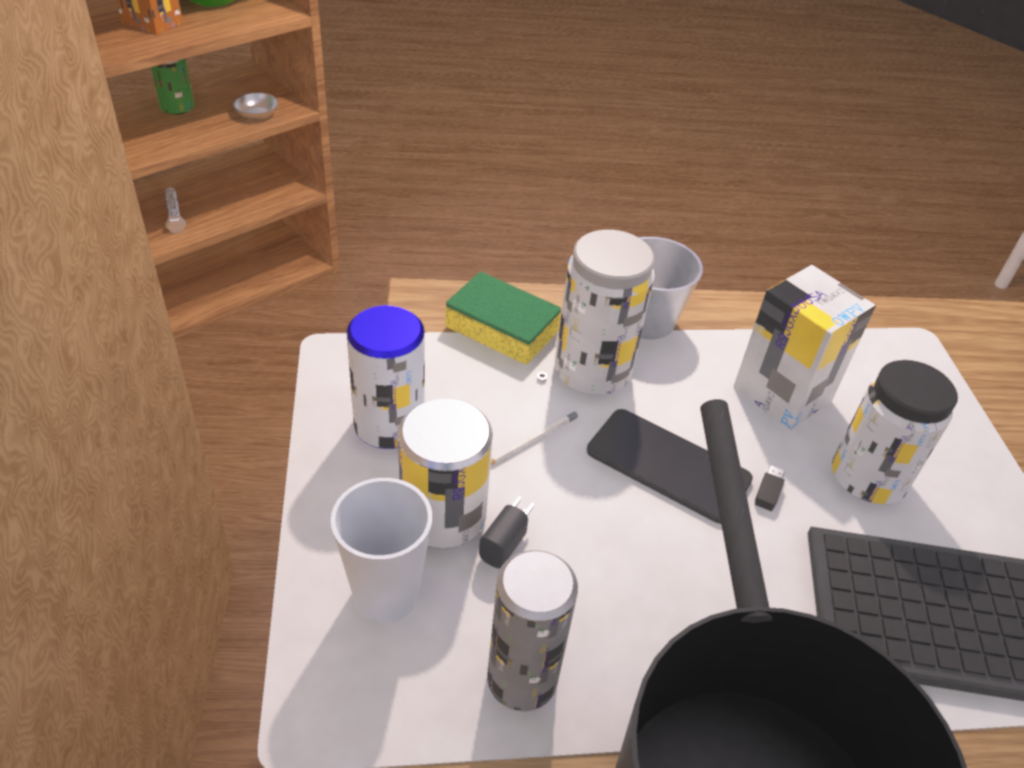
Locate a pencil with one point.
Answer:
[534, 438]

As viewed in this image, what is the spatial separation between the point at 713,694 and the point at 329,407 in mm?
428

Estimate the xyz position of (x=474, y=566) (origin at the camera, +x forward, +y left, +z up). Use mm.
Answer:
(742, 31, -150)

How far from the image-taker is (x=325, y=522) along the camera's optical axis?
2.504 ft

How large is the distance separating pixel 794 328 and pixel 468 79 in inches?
80.57

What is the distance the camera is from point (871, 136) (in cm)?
256.8

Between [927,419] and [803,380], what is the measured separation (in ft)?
0.412

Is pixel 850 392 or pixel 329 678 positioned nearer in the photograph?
pixel 329 678

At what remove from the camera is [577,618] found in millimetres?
715

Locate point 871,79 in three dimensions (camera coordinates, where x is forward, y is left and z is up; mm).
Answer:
(2832, -1131, 958)

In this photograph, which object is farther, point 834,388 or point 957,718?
point 834,388

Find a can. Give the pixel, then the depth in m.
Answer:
(530, 628), 0.572 m

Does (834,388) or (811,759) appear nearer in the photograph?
(811,759)

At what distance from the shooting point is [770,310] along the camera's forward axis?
0.833m

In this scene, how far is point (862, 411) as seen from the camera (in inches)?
30.71

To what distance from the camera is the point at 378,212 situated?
7.004ft

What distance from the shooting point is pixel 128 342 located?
92.5cm

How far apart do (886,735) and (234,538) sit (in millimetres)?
1107

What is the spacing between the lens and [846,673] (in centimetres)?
61.2
